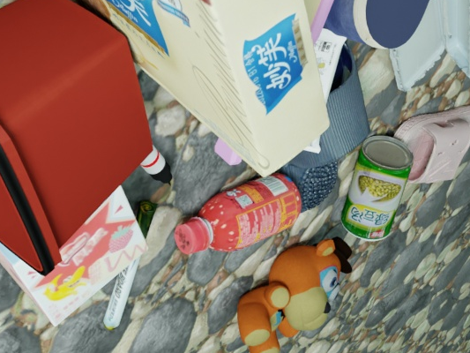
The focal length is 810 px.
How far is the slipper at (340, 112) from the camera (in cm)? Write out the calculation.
Edge pixels: (345, 41), (302, 209)
Real size across the view ≈ 17.9 cm
Size in pixels = √((345 − 302)² + (209 − 41)²) = 173 px
Distance from the camera = focal length × real size ÷ size in pixels = 810 × 17.9 ÷ 173 = 83.8 cm
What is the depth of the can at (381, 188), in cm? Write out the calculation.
Edge pixels: (391, 136), (361, 238)
Real size across the view ≈ 13.3 cm
Size in pixels = √((391 − 361)² + (238 − 136)²) = 106 px
Distance from the camera = focal length × real size ÷ size in pixels = 810 × 13.3 ÷ 106 = 101.6 cm
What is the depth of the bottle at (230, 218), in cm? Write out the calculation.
Edge pixels: (176, 243), (299, 193)
Real size across the view ≈ 13.3 cm
Size in pixels = √((299 − 176)² + (243 − 193)²) = 133 px
Distance from the camera = focal length × real size ÷ size in pixels = 810 × 13.3 ÷ 133 = 81.0 cm
